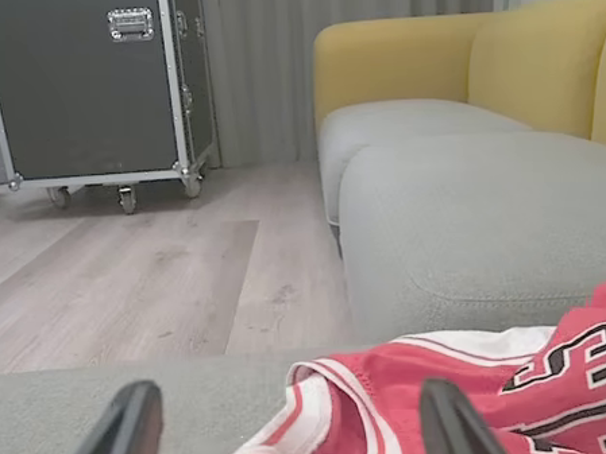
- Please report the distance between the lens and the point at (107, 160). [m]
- It's 2.607 metres away.
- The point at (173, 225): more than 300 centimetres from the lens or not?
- No
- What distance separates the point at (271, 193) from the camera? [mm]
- Looks like 2868 millimetres.
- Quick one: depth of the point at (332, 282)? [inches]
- Estimated at 68.3 inches.
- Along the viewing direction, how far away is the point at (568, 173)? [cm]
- It's 107.4 centimetres away.
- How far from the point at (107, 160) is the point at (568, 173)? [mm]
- Estimated: 1934 millimetres.
